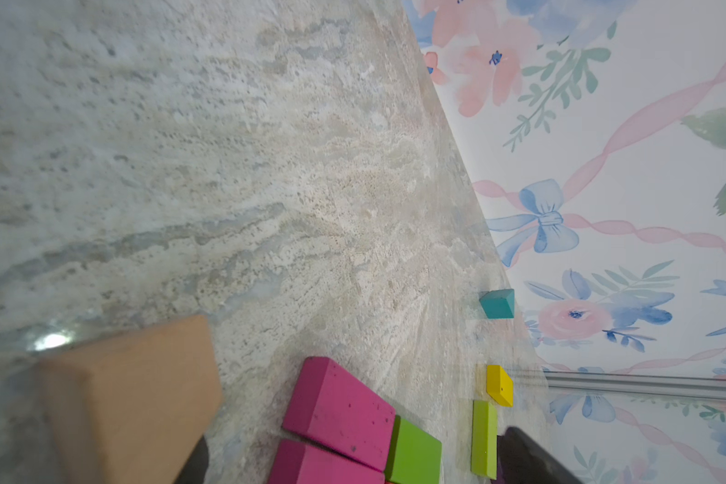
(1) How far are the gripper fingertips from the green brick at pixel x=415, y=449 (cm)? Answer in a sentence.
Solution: The straight-line distance between the gripper tips and the green brick at pixel x=415, y=449 is 9.9 centimeters.
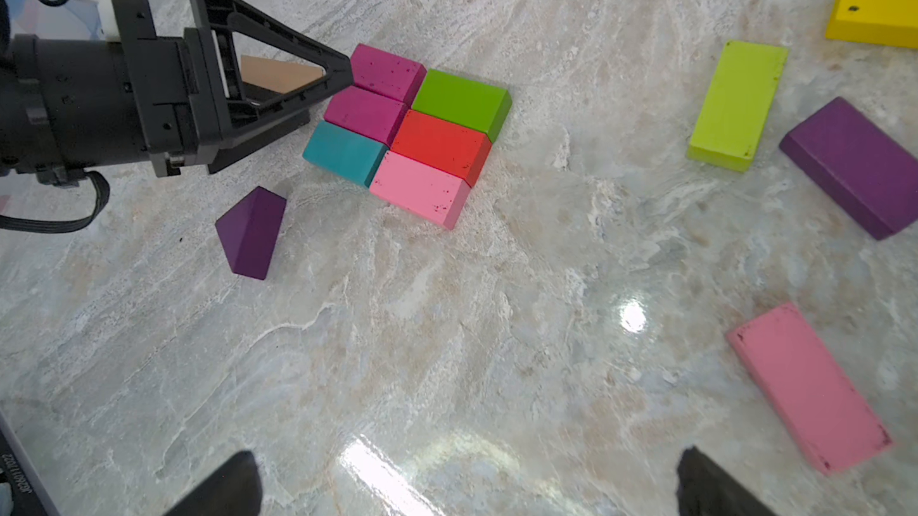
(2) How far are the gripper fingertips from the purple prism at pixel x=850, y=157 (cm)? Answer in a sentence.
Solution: The straight-line distance between the gripper tips and the purple prism at pixel x=850, y=157 is 21.6 centimeters.
